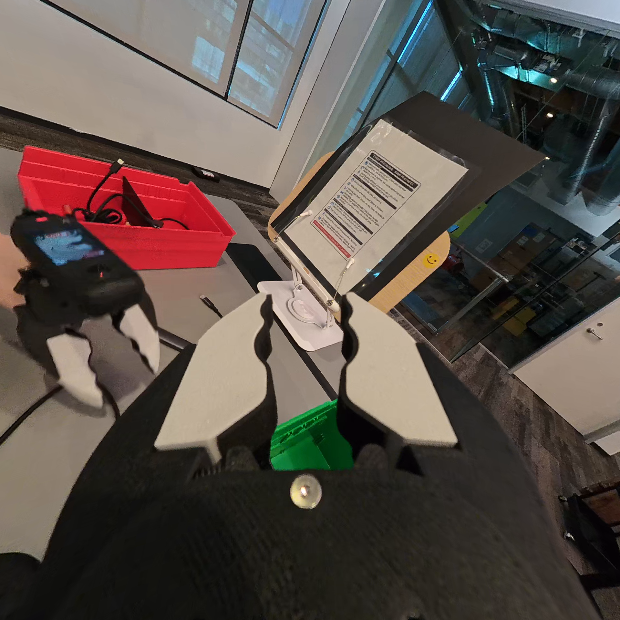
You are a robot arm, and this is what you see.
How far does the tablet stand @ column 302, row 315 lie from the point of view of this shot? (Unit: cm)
Close to 63.0 centimeters.
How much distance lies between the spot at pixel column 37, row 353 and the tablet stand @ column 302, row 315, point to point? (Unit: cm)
About 46.1 centimeters, straight-line.
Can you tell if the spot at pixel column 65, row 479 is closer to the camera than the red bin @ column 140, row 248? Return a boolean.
true
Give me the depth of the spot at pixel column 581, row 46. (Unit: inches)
The spot at pixel column 581, row 46 sits about 93.7 inches away.
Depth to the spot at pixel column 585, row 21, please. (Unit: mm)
The spot at pixel column 585, row 21 sits about 1758 millimeters away.
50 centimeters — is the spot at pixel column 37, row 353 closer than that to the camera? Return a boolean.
true
